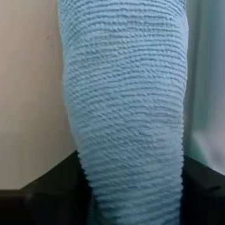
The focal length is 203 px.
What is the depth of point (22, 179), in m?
0.114
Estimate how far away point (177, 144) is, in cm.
6.9
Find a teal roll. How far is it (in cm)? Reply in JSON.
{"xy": [129, 181], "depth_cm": 6.5}
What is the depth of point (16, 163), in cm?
11.3
